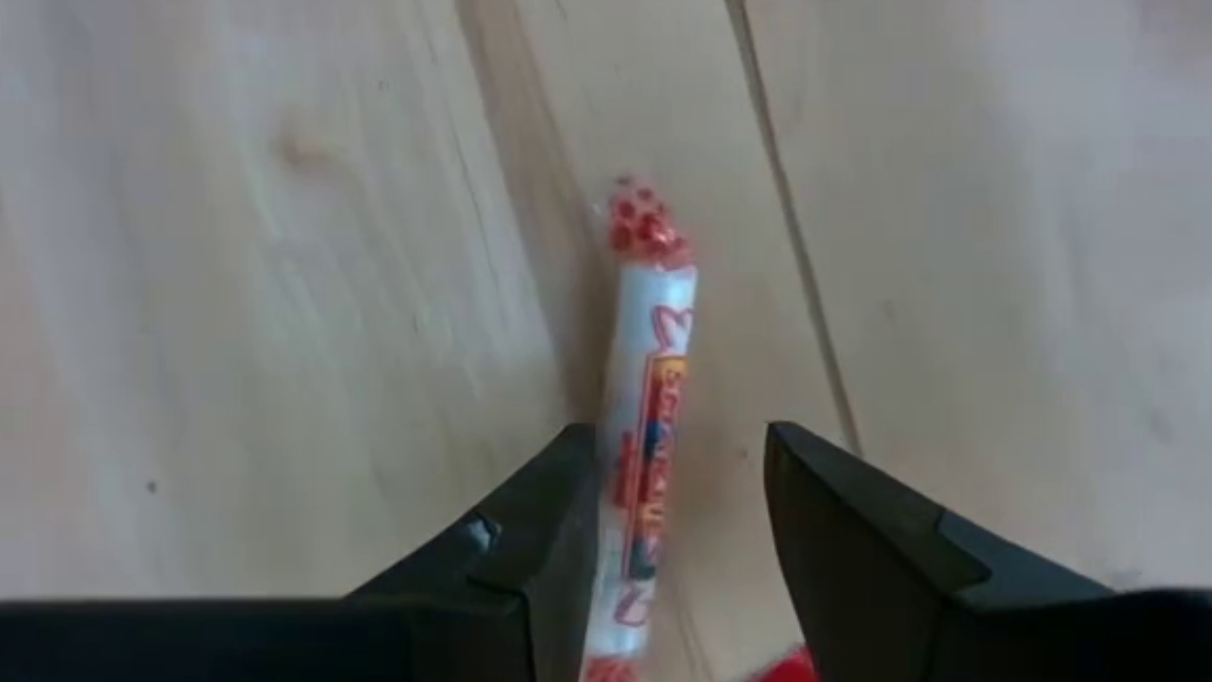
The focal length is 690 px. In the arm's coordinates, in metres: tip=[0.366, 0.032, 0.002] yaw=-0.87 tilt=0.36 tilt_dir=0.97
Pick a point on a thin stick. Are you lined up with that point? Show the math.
Thin stick: pixel (649, 424)
Going straight down, the gripper lands at: (700, 452)
Gap right in the image ≈ -0.008 m
Gap up in the image ≈ 0.006 m
Image right, in the arm's axes = (cos(yaw), sin(yaw)) = (cos(-0.87), sin(-0.87)) = (0.645, -0.764)
Image up, in the arm's axes = (-sin(yaw), cos(yaw)) = (0.764, 0.645)
Move = gap right × image right + gap up × image up = -0.008 × (0.645, -0.764) + 0.006 × (0.764, 0.645) = (-0.001, 0.010) m
New position = tip + move = (0.366, 0.032) + (-0.001, 0.010) = (0.365, 0.042) m
Distance to move = √((-0.001)² + 0.010²) = 0.010 m
Lined up (within 0.02 m)? 0.010 < 0.02, so yes
